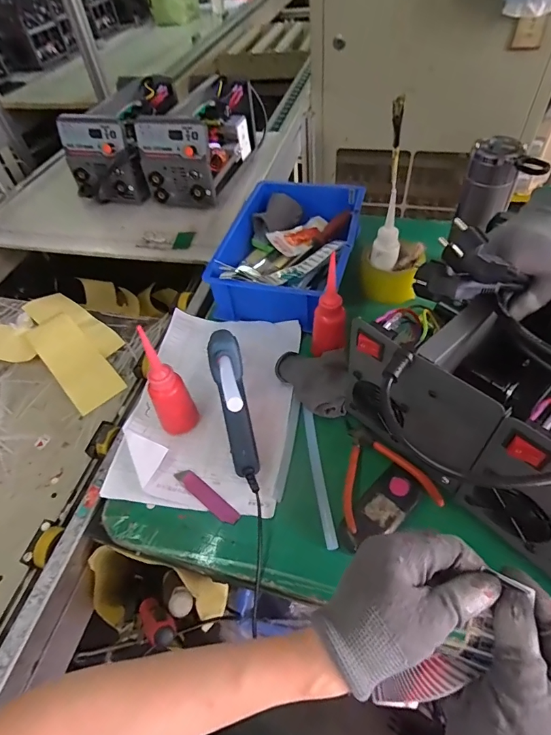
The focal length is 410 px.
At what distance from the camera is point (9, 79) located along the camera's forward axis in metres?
1.77

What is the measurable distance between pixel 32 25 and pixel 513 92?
201.1cm

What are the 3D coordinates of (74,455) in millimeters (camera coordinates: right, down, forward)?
(-312, 137, 635)

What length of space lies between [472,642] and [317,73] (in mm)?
1544

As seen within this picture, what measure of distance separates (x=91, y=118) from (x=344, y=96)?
35.00 inches

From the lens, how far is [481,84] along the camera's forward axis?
4.148ft

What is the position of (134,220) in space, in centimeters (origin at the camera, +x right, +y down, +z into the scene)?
(-33.6, -34.9, 97.4)

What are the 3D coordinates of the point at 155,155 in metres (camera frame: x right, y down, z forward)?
(-0.256, -0.451, 0.870)

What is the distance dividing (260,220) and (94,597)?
0.62 meters

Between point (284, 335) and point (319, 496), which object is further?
point (284, 335)

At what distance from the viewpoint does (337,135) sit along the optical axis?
1464 millimetres

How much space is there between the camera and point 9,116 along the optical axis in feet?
5.51

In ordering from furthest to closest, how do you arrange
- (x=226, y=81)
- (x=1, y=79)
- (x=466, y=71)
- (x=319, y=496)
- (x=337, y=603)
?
(x=1, y=79) > (x=466, y=71) > (x=226, y=81) > (x=319, y=496) > (x=337, y=603)

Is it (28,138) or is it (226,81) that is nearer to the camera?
(226,81)

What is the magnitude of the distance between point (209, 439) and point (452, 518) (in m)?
0.29

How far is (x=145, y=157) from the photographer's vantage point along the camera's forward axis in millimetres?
881

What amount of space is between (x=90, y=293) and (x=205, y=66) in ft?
4.66

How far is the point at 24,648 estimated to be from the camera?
1.333 ft

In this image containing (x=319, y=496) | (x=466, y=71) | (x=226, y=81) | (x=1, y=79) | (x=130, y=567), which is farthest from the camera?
(x=1, y=79)

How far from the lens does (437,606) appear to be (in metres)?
0.25

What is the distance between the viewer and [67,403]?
2.254 feet

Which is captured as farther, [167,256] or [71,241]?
[71,241]

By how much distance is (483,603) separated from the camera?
254mm
